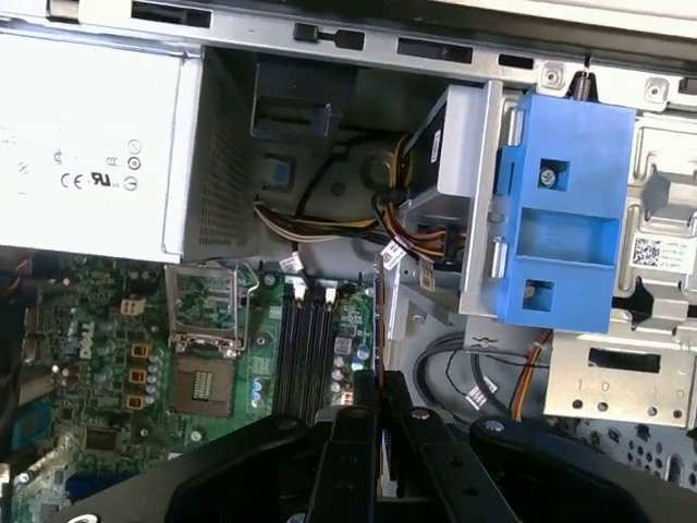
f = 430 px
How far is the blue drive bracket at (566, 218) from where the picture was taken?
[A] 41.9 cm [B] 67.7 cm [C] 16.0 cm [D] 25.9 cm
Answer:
C
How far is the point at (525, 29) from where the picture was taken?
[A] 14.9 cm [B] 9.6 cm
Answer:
A
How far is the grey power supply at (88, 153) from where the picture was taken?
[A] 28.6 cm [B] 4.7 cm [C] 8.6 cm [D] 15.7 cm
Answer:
D
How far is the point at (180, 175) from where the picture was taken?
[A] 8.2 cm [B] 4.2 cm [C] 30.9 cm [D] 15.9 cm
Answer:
D
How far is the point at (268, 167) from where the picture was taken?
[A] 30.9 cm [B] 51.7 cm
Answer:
A
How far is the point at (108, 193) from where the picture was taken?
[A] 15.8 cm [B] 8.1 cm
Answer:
A
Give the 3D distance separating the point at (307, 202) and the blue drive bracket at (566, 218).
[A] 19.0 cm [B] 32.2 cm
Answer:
A
